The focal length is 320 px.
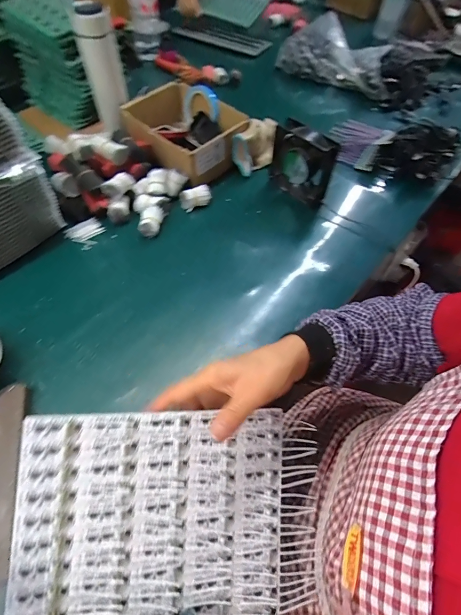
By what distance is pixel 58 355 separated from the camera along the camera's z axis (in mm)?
454

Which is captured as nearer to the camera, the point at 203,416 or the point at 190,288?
the point at 203,416

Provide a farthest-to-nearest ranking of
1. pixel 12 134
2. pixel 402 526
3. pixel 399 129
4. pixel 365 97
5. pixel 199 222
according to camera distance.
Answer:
pixel 365 97
pixel 399 129
pixel 199 222
pixel 12 134
pixel 402 526

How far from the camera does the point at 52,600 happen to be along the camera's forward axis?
25.4 cm

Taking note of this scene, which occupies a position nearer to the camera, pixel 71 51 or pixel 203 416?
pixel 203 416

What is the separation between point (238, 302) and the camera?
50.4 centimetres

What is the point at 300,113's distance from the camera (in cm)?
96.8

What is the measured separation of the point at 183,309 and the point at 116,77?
1.691 feet

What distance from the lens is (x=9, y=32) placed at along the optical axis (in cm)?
67.7

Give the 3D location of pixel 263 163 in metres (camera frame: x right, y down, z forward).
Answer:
(0.068, -0.297, 0.667)

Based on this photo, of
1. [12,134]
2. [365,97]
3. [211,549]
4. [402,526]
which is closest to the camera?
[402,526]

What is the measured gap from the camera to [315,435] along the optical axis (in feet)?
1.494

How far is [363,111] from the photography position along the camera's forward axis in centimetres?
80.0

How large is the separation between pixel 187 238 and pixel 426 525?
0.496 meters

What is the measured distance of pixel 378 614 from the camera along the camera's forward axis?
0.675ft

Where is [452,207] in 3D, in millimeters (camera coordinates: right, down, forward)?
(593, -266, 861)

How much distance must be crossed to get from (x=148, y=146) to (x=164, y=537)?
642 mm

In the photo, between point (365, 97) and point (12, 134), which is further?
point (365, 97)

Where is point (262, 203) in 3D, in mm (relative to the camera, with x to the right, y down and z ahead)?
(62, -202, 626)

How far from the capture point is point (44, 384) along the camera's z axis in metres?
0.429

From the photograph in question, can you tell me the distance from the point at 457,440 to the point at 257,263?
15.35 inches

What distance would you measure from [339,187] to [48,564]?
0.693m

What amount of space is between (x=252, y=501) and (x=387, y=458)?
137 millimetres
